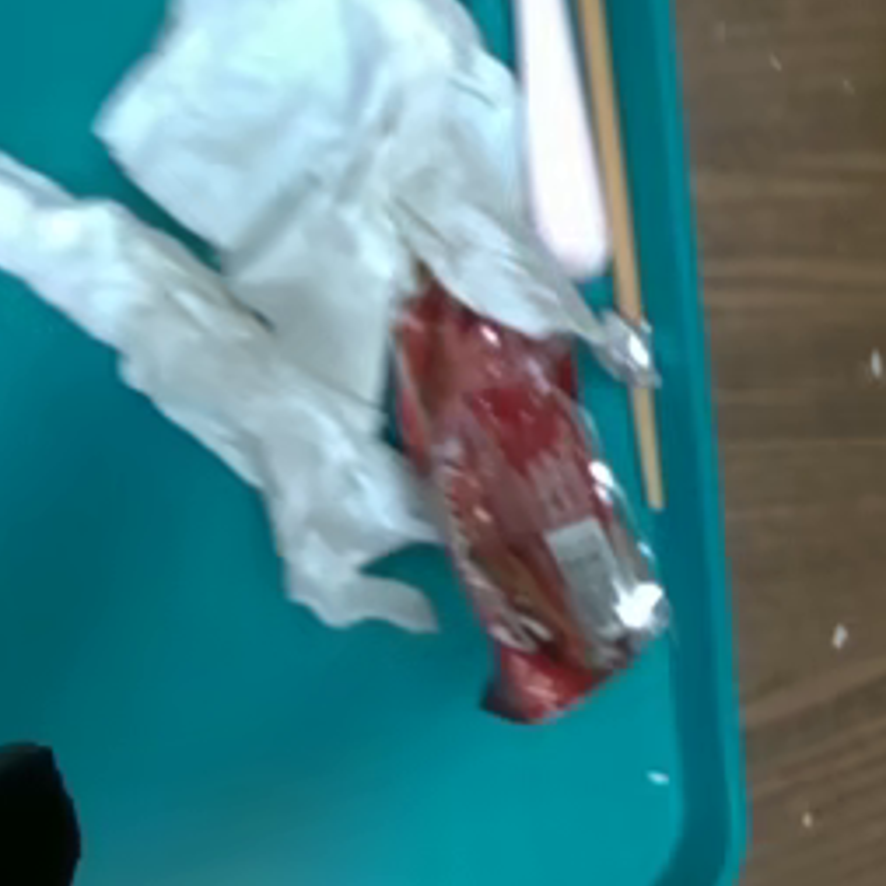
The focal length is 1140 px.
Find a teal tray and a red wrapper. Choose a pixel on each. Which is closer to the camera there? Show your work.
Teal tray: pixel (407, 856), depth: about 33.0 cm
Red wrapper: pixel (562, 590), depth: about 28.9 cm
Depths: 28.9 < 33.0
Closer to the camera: red wrapper
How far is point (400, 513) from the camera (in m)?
0.309
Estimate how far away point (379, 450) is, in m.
0.302
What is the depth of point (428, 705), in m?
0.328
